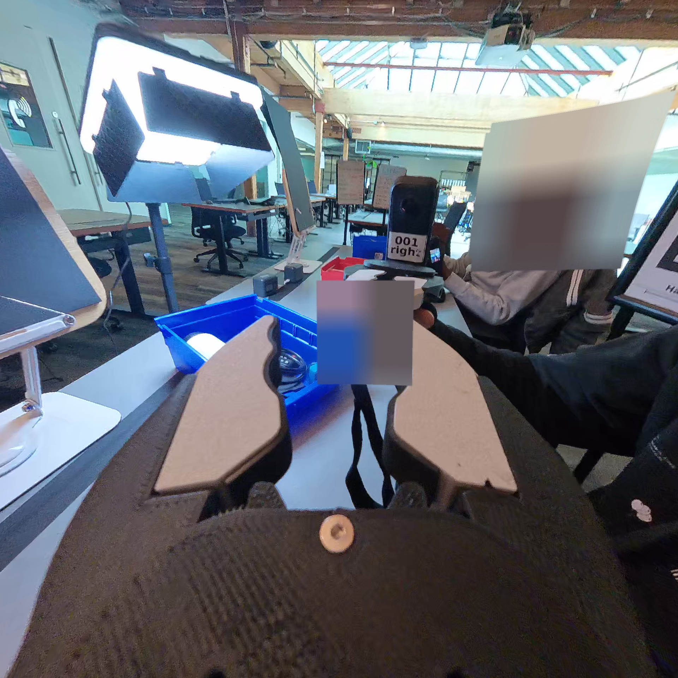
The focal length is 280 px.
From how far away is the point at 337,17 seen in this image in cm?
392.9

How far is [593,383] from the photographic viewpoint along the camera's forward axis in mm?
377

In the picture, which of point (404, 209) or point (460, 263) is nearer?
point (404, 209)

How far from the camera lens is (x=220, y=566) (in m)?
0.046

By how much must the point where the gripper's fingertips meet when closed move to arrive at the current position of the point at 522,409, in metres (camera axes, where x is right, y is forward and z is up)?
(0.276, 0.284, -0.115)

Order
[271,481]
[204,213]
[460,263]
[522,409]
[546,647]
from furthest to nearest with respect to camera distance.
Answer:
[204,213]
[460,263]
[522,409]
[271,481]
[546,647]

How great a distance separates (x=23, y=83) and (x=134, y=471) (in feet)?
19.446

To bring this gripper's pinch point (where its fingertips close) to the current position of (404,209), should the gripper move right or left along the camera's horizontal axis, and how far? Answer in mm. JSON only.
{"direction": "right", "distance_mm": 65}

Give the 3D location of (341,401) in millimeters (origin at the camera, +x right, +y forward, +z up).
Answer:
(4, 505, -111)

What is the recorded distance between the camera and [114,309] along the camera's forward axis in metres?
2.343

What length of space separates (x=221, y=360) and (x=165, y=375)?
0.521m

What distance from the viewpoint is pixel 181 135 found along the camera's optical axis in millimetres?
364

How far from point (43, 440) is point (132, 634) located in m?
0.511

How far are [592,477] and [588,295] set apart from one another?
934mm

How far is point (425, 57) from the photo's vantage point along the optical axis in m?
4.908

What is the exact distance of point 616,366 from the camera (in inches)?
14.12

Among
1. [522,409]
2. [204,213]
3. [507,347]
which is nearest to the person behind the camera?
[522,409]

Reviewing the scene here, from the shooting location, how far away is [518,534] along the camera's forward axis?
0.176ft

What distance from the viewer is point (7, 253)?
0.325m

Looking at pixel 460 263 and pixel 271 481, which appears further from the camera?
pixel 460 263

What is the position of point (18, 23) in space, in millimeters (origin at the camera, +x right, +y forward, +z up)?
(-3714, 3300, 3657)

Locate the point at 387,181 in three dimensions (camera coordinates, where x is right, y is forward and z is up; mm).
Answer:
(401, 2365, 1311)

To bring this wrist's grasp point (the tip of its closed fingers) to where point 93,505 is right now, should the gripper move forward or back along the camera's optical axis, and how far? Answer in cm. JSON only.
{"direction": "back", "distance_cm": 8.7}

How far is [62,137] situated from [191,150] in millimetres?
5387

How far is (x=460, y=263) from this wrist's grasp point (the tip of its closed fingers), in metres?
1.285

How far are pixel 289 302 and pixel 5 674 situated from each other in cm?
78.1

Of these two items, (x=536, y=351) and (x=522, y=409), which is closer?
(x=522, y=409)
